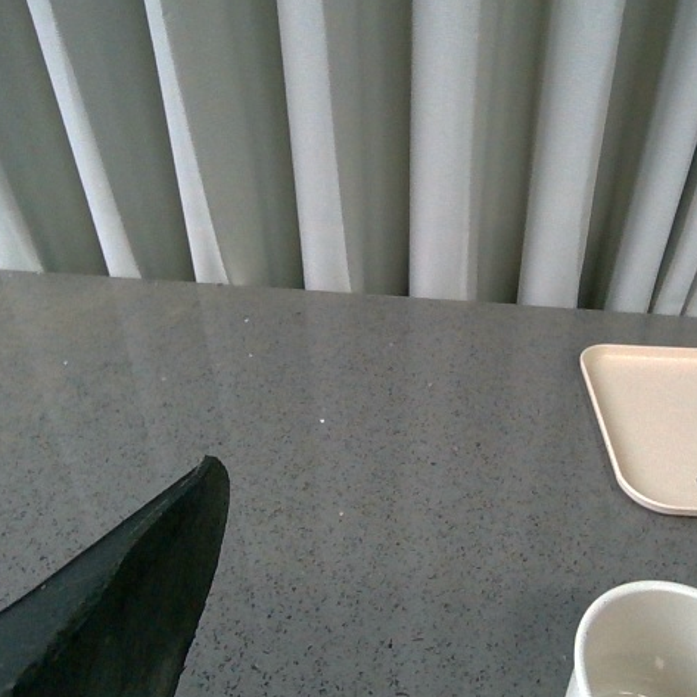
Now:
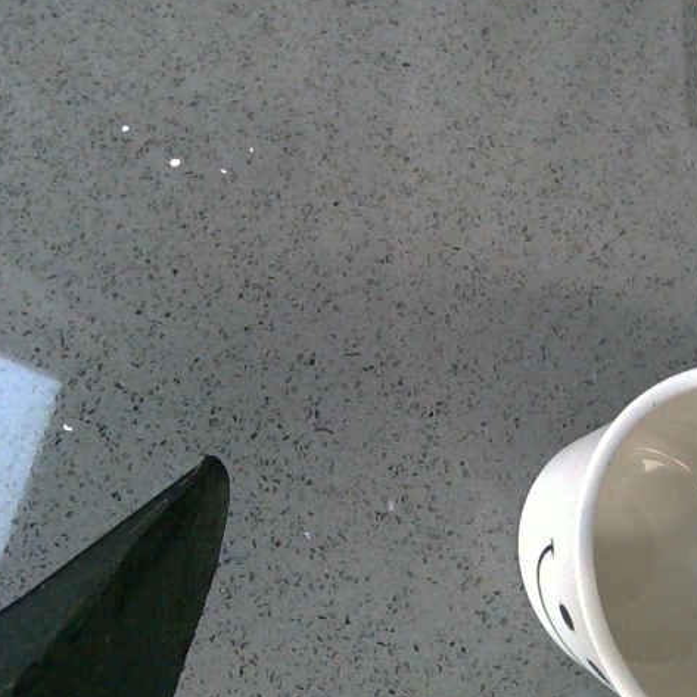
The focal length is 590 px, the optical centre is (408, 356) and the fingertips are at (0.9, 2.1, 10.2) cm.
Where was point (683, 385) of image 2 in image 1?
[621, 595]
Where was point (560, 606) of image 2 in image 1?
out of view
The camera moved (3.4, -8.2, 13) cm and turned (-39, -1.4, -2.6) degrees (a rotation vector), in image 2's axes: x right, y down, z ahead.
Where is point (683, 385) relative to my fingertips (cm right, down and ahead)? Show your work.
Match in image 1: (621, 595)
Lens distortion: small
With the camera's turn undone = (621, 595) rotated by (39, 1.4, 2.6) degrees = (628, 186)
Disparity in y = 186 − 385 = -199 px
Pixels from centre = 186 − 356 = -170 px
Depth = (focal length × move down − pixels from centre × move ahead) / disparity = (590 × (-8.2) − (-170) × 13) / (-199) = (-4838 − (-2210)) / (-199) = -2628 / (-199) = 13.2 cm
Right of the camera = (x − centre x) × depth / focal length = (683 − 408) × 13.2 / 590 = 6.2 cm
Down from the camera = (y − centre y) × depth / focal length = (385 − 356) × 13.2 / 590 = 0.6 cm
Offset = (right, down, depth) − fingertips = (6.2, 0.6, 13.2) − (0.9, 2.1, 10.2) = (5.3, -1.5, 3.0) cm
Would closing now pinch that exact spot? no
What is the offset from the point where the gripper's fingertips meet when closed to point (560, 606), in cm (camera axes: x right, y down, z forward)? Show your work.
Match in image 1: out of view, so can't triangulate
Estimated depth ≈ 15.1 cm
Right of the camera = (x − centre x) × depth / focal length = (560 − 408) × 15.1 / 590 = 3.9 cm
Down from the camera = (y − centre y) × depth / focal length = (606 − 356) × 15.1 / 590 = 6.4 cm
Offset = (right, down, depth) − fingertips = (3.9, 6.4, 15.1) − (0.9, 2.1, 10.2) = (3.0, 4.3, 4.9) cm
Would closing now pinch that exact spot? no
